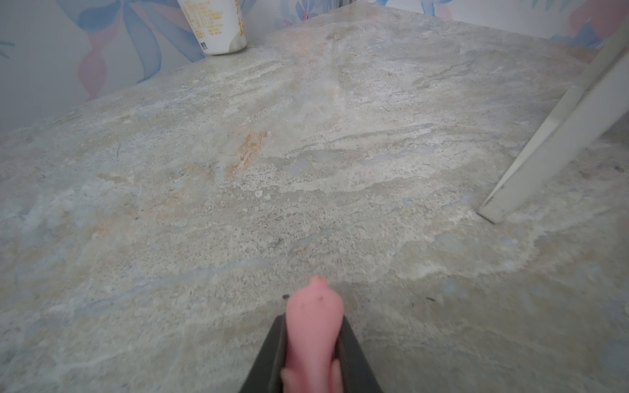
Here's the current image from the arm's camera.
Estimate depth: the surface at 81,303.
11.9cm
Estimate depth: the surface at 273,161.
17.6cm
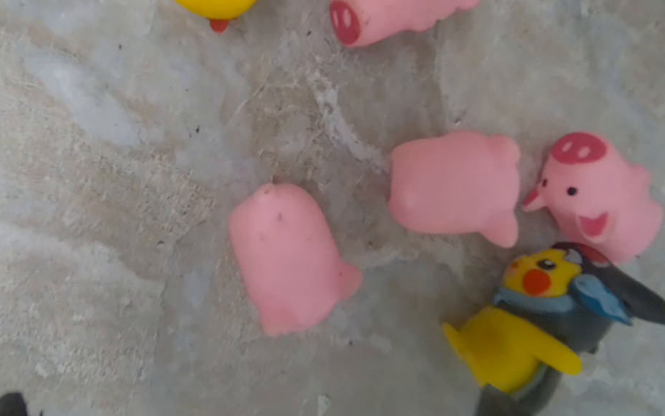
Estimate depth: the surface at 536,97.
19.2cm
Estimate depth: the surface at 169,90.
14.0cm
